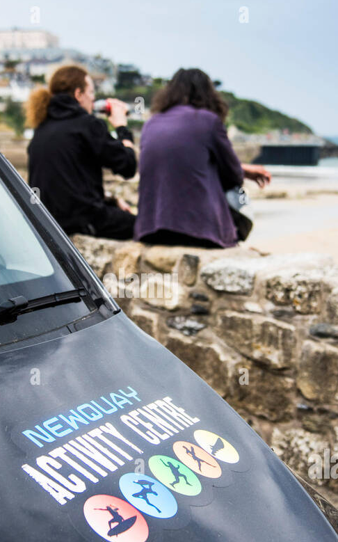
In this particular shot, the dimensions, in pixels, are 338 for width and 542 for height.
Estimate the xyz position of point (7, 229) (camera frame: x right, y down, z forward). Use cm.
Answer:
(-37, -10, 179)

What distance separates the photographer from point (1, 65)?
34.1m

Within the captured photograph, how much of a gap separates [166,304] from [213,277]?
0.35m

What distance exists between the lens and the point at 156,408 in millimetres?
1520

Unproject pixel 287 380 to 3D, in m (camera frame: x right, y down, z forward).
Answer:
(0.55, 0.51, 3.64)

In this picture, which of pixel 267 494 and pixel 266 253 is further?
pixel 266 253

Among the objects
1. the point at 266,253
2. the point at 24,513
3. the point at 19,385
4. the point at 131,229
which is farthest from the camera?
the point at 131,229

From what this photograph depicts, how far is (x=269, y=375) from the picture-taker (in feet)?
12.2

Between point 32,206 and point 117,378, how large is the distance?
534 mm

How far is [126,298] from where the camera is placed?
4.31 m

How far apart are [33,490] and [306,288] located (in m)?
2.55

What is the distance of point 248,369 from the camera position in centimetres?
379

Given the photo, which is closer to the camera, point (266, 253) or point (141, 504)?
point (141, 504)

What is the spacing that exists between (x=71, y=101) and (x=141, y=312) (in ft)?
5.88

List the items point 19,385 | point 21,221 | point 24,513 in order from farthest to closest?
point 21,221
point 19,385
point 24,513

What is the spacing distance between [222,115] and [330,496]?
243cm

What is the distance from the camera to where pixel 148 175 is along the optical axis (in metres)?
4.75

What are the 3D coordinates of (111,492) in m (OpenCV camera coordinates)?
(-0.09, 0.36, 1.23)

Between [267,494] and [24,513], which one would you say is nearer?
[24,513]

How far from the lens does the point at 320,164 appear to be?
176 ft

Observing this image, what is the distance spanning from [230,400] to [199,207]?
1184mm

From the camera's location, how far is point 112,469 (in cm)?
130

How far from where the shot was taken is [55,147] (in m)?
5.17
